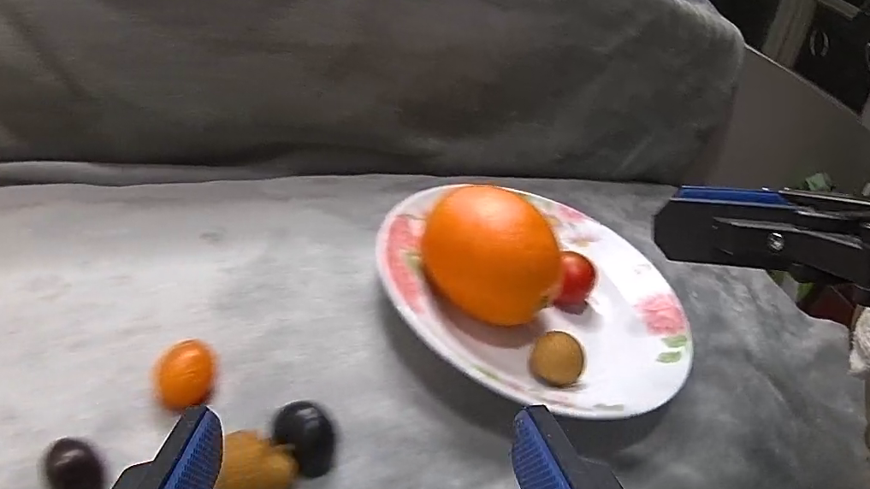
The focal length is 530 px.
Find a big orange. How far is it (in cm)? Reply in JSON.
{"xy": [488, 250], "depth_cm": 23.5}
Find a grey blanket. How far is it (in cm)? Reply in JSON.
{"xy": [232, 11], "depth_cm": 26.1}
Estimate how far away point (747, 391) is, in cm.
26.1
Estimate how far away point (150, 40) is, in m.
0.258
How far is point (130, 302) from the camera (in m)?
0.235
